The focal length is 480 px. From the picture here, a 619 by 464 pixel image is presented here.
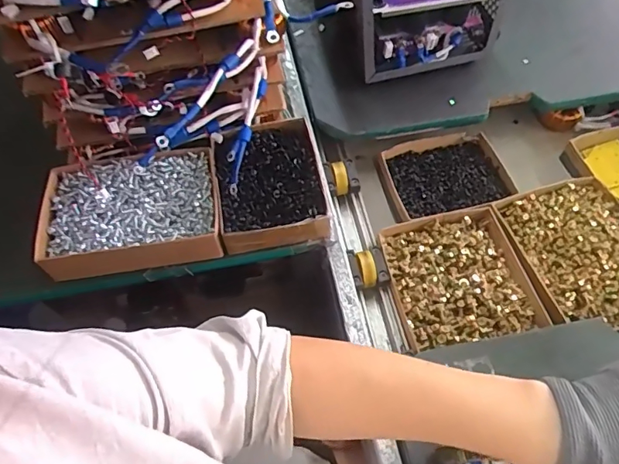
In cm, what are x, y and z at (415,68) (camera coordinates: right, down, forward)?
(16.3, -25.0, 73.0)

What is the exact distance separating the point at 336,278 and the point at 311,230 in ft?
0.21

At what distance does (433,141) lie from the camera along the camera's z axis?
74.2cm

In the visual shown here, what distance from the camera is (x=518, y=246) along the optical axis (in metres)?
0.63

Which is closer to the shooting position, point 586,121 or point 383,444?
point 383,444

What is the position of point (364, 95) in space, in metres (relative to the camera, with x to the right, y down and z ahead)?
(0.081, -0.204, 0.712)

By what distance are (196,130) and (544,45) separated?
577mm

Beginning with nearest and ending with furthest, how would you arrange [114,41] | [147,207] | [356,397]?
[356,397], [114,41], [147,207]

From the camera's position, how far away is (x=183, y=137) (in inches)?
23.88

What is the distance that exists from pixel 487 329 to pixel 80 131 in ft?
1.86

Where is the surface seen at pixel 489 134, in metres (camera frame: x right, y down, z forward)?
(0.301, -0.162, 0.798)

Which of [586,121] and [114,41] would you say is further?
[586,121]

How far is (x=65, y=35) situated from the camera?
1.683 feet

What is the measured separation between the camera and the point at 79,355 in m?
0.30

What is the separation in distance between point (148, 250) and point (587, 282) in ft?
1.75

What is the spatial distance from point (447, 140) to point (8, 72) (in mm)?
713

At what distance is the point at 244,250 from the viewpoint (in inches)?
22.98

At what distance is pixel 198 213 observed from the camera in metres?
0.59

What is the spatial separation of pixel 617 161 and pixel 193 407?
72.4 cm

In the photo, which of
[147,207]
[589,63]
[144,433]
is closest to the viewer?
[144,433]

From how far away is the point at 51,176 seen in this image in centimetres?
60.9

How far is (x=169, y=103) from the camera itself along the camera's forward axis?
605 millimetres

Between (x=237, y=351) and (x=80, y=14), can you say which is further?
(x=80, y=14)
